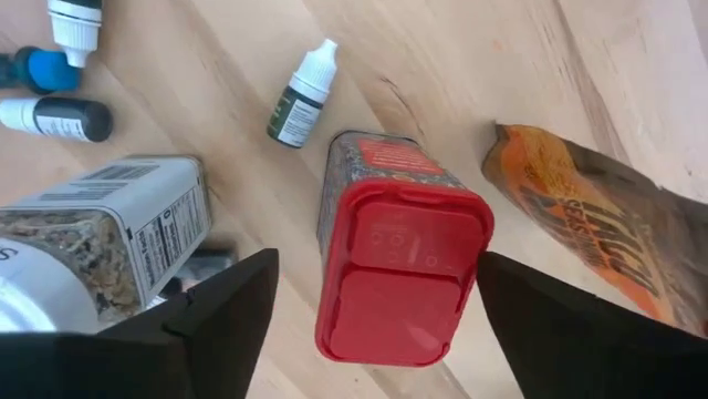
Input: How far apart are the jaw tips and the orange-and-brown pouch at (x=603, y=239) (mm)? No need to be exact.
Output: 65
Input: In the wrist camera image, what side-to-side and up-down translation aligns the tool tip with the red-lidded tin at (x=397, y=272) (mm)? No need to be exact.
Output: 4 right, 3 down
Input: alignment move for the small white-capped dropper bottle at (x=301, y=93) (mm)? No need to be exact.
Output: 32 left, 45 up
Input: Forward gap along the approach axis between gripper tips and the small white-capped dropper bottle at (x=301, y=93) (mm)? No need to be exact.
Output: 65
